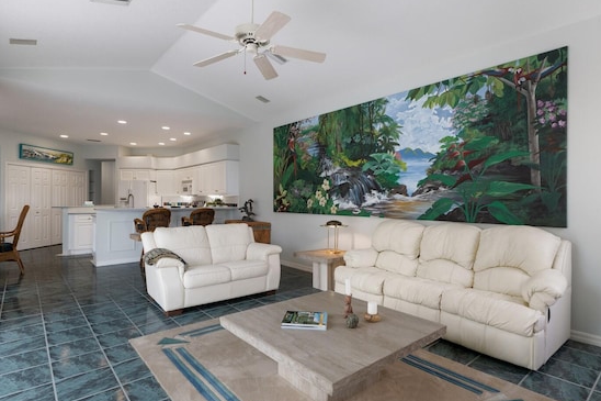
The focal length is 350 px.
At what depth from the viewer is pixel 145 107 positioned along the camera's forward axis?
21.0 ft

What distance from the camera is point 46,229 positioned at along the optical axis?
916 centimetres

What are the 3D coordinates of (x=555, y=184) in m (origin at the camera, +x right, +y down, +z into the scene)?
(2.41, -0.15, 3.31)

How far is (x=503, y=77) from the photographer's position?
144 inches

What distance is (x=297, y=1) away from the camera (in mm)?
3699

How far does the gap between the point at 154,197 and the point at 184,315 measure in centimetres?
717

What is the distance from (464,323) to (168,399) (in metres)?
2.30

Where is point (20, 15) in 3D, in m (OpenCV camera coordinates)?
(-2.87, -1.88, 3.57)

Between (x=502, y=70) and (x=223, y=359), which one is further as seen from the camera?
(x=502, y=70)

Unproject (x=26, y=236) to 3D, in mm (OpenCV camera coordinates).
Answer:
(-6777, 900, 8598)

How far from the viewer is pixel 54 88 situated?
5.45m

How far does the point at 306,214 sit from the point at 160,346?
142 inches

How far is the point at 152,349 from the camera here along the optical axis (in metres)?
2.88

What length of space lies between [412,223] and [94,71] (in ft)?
17.6

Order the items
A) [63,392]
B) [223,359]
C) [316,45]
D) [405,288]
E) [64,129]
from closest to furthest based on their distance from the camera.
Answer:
[63,392]
[223,359]
[405,288]
[316,45]
[64,129]

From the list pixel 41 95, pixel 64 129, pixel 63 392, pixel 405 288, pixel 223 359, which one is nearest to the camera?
pixel 63 392

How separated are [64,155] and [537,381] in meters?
11.3

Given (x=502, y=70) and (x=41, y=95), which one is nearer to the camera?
(x=502, y=70)

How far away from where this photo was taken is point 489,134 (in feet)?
12.3

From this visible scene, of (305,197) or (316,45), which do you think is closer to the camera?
(316,45)

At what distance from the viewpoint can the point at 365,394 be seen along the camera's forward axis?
2.25m

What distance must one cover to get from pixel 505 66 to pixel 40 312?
5.63 metres

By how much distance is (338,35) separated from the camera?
13.6 feet
